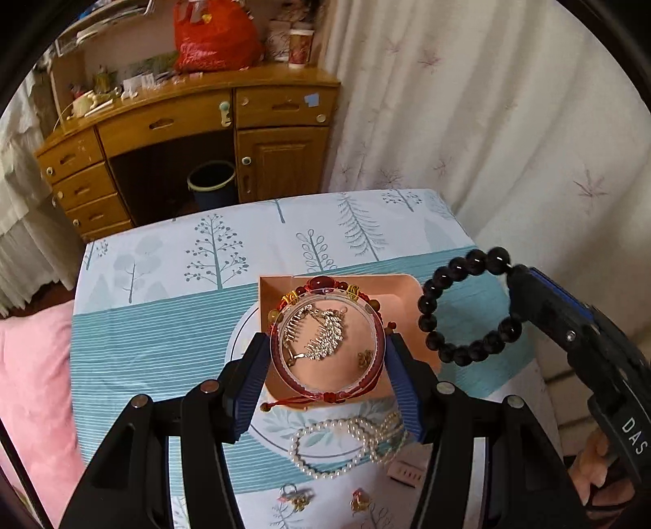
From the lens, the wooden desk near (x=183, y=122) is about 59 centimetres away.
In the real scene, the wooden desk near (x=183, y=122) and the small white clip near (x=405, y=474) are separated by 96 centimetres, point to point.
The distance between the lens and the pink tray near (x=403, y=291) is 29 centimetres.
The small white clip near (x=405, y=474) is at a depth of 19 centimetres.
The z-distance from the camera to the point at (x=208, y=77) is 57 centimetres.
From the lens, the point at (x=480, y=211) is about 40 centimetres away.
